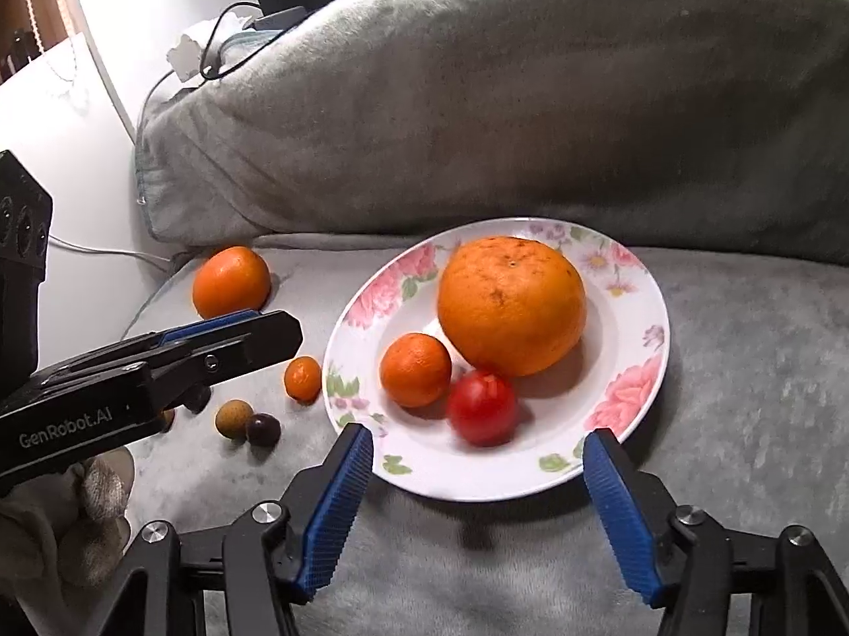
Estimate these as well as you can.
Query: Answer with the object that is smaller in real life, the floral plate at (630, 282) or the mandarin.
Result: the mandarin
Query: The red tomato at (482, 406) is where the floral plate at (630, 282) has to end up. Which way does it move, left or right?
Result: left
Query: To get to the floral plate at (630, 282), does the kumquat need to travel up or down in the frame?
Result: up
